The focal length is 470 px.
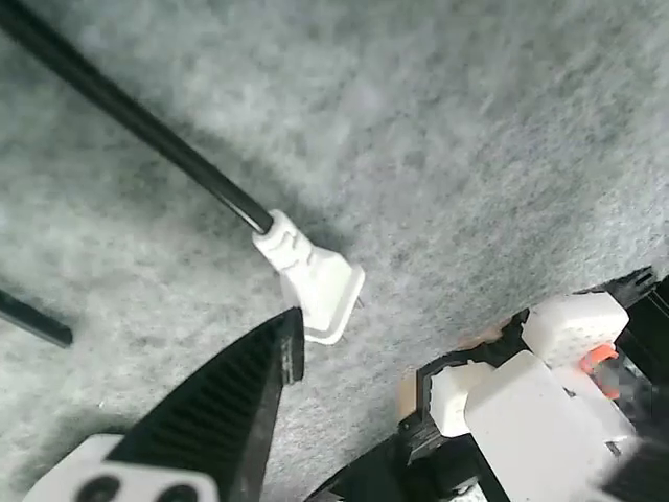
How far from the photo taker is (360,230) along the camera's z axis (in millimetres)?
135

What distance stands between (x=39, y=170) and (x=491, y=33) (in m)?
0.099

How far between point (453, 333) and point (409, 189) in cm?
9.3

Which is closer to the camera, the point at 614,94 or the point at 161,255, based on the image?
the point at 161,255

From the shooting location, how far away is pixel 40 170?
0.290ft

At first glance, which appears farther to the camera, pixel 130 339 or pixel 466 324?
pixel 466 324

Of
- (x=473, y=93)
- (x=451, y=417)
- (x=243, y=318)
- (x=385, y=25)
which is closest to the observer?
(x=385, y=25)

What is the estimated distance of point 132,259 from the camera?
0.110m

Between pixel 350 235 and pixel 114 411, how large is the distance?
0.298 feet

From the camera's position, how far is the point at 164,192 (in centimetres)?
10.2

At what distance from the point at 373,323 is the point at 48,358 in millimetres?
100

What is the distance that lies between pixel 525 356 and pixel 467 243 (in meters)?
0.071

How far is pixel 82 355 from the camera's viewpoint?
0.407ft

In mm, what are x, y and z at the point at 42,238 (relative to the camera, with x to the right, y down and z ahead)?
(-62, -3, 98)

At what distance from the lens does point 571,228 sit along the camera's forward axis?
0.602 ft

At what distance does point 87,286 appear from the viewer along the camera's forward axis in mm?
110

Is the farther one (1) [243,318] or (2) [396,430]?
(2) [396,430]

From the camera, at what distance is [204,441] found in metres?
0.086

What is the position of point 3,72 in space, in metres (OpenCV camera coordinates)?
(-0.055, -0.029, 0.076)

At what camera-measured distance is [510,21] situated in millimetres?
108

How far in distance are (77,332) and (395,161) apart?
91mm

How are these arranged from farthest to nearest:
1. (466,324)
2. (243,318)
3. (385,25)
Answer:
(466,324)
(243,318)
(385,25)

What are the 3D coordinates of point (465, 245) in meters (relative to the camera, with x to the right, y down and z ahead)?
(0.042, -0.002, 0.162)
